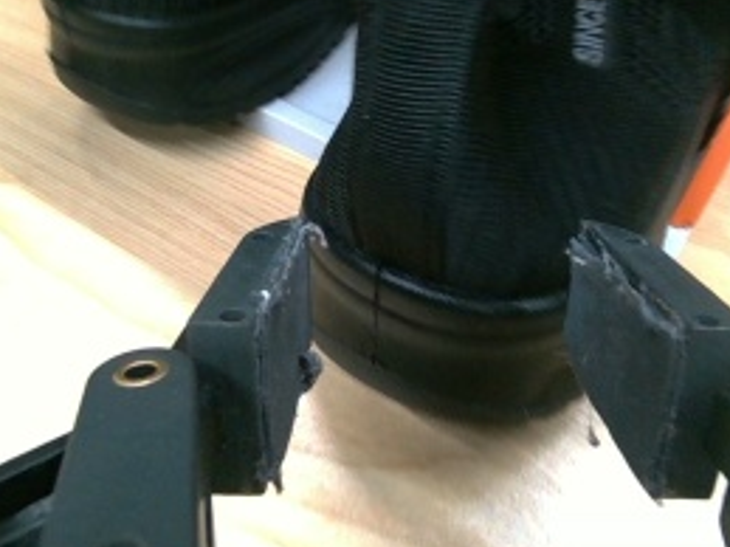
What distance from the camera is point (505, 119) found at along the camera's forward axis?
0.130m

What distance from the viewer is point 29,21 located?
286 mm

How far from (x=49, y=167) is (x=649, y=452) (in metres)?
0.222

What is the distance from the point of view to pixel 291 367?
0.300 feet

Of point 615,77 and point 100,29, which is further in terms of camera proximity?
point 100,29

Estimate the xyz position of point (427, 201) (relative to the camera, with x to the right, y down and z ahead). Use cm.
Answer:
(1.3, -1.6, 13.1)

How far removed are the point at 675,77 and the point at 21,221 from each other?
0.205 m

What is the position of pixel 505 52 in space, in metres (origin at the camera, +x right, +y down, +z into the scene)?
(0.030, -0.047, 0.127)

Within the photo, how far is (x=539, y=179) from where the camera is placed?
0.421 ft

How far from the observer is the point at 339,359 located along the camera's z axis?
0.554ft

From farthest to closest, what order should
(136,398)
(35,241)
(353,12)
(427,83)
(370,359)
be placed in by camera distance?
1. (353,12)
2. (35,241)
3. (370,359)
4. (427,83)
5. (136,398)

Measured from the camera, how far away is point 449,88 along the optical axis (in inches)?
4.97

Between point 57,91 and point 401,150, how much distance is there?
18.9cm

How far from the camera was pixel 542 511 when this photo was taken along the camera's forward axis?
0.147 m

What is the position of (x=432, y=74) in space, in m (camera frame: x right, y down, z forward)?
(0.014, -0.042, 0.127)

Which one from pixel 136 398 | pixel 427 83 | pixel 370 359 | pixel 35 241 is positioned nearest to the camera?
pixel 136 398

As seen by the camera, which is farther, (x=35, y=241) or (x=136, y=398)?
(x=35, y=241)

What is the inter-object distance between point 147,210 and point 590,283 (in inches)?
6.37

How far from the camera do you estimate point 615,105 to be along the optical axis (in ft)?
0.436

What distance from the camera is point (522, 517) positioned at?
0.147m

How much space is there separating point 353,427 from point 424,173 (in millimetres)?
71

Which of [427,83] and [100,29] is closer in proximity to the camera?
[427,83]

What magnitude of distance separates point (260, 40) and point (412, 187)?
108mm
